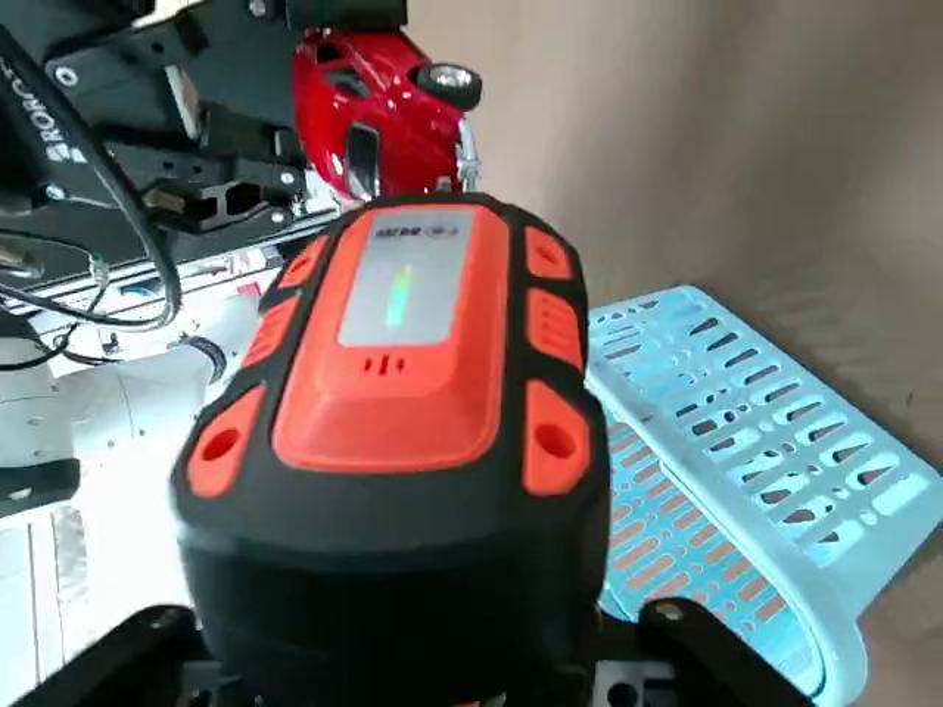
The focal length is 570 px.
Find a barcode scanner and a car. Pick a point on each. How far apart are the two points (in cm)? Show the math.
Barcode scanner: at (407, 427), depth ≈ 7.7 cm
Car: at (377, 127), depth ≈ 14.7 cm
Offset across the image ≈ 7.1 cm
Depth offset = 14.7 - 7.7 = 7.0 cm
Total distance = √(offset across the image² + depth offset²) = √(7.1² + 7.0²) = 10.0 cm
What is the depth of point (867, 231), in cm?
36.0
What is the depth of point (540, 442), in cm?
8.2
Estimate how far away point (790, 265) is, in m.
0.414
